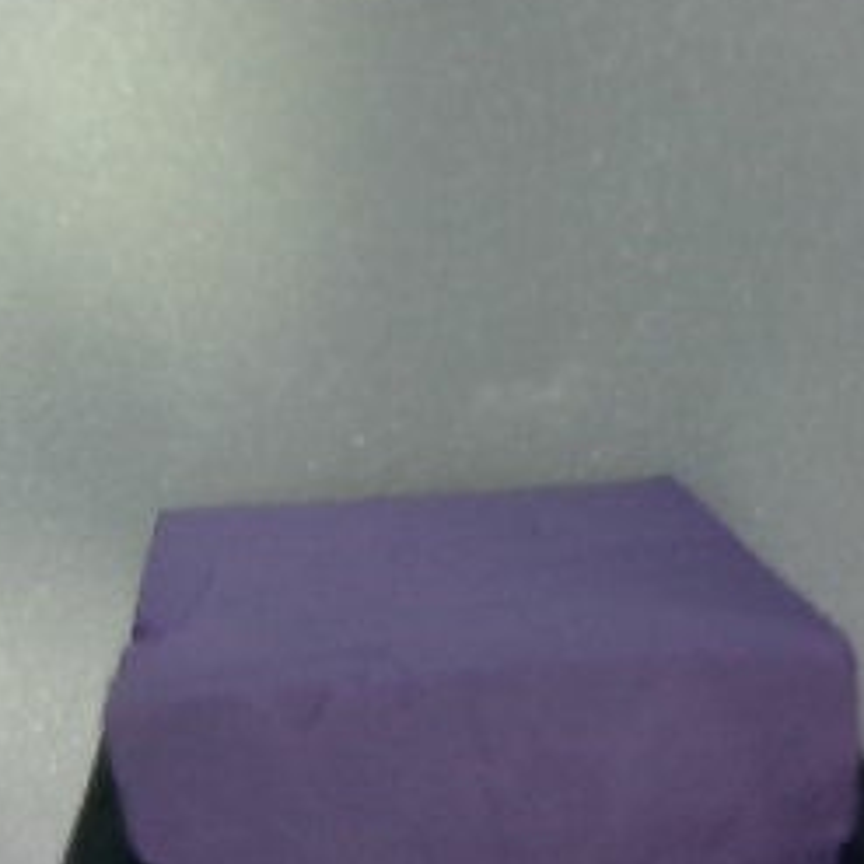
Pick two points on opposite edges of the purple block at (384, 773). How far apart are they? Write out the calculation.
Physical size ≈ 5.7 cm
Edge pixels: (117, 773), (855, 773)
Size in the image = 855 - 117 = 738 px
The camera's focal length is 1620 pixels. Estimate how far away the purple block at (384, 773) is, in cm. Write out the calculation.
Distance from the camera = focal length * physical size / size in the image = 1620 * 5.7 / 738 = 12.5 cm
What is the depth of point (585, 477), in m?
0.18
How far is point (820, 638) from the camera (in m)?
0.13
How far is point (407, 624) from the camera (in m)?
0.14
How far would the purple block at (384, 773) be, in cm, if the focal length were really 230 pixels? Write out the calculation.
Distance from the camera = focal length * physical size / size in the image = 230 * 5.7 / 738 = 1.8 cm
